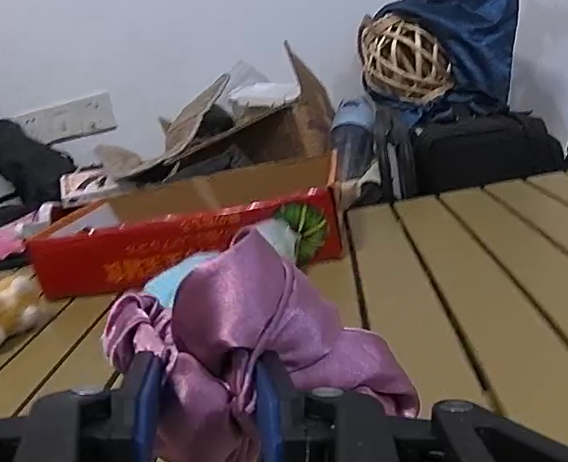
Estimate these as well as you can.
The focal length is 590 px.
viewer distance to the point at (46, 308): 0.592 metres
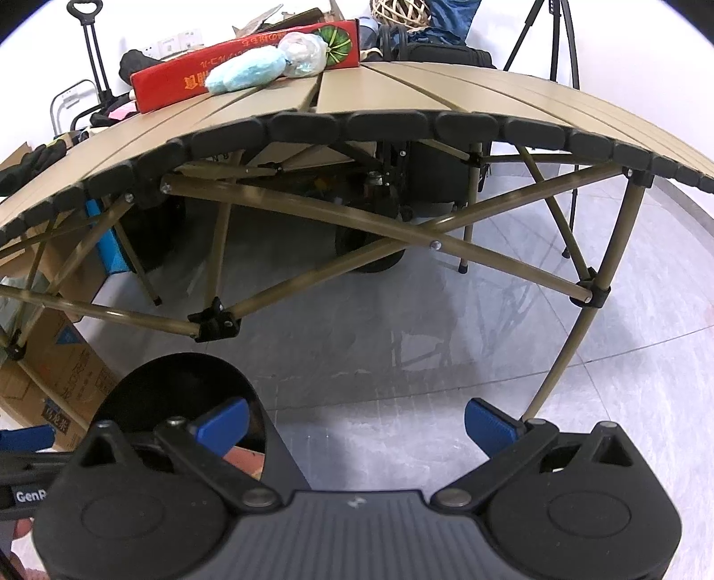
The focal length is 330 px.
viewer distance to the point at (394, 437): 0.528 metres
